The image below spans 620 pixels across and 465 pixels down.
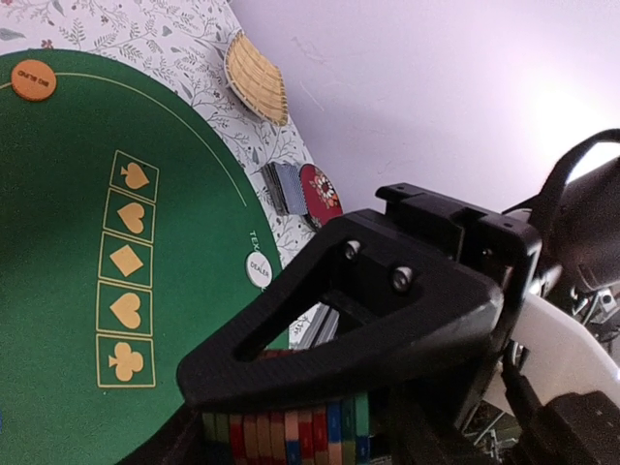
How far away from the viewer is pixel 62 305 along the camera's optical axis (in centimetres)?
20.1

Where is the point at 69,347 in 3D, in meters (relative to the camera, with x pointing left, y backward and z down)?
(0.181, -0.194, 0.090)

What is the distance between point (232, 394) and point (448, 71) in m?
0.716

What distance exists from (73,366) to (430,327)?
0.251m

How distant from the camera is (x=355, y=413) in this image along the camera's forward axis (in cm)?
7.1

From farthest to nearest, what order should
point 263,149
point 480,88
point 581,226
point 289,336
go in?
point 480,88 > point 263,149 > point 289,336 > point 581,226

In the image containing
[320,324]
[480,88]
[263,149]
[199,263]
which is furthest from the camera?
[480,88]

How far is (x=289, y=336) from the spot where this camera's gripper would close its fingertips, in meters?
0.356

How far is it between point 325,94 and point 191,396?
73.3 centimetres

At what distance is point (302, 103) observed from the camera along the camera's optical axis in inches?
28.84

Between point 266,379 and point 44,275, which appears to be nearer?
point 266,379

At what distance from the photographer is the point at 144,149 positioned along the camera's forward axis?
0.323m

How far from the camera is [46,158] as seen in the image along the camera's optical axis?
0.220 m

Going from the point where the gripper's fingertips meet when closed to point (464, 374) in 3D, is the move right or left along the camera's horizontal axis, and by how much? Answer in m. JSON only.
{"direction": "right", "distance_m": 0.044}

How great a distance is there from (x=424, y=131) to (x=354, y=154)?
170 millimetres

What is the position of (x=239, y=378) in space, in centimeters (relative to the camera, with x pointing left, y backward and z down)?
(1.5, -6.6, 3.3)

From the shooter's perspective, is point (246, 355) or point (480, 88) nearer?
point (246, 355)

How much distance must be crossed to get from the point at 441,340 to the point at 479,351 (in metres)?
0.017

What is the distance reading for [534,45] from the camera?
1.642ft

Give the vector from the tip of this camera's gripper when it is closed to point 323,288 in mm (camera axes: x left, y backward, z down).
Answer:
(-5, -13, -32)

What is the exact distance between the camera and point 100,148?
0.896 feet

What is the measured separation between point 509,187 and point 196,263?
0.662 m

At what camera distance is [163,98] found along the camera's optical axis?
36.9cm

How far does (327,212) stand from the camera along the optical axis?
0.664m

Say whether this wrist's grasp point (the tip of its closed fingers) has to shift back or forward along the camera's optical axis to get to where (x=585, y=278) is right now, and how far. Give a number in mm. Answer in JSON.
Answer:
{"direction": "forward", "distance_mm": 17}

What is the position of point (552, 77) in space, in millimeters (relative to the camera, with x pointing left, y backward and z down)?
(-516, -514, -318)

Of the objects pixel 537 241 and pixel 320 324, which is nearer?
pixel 537 241
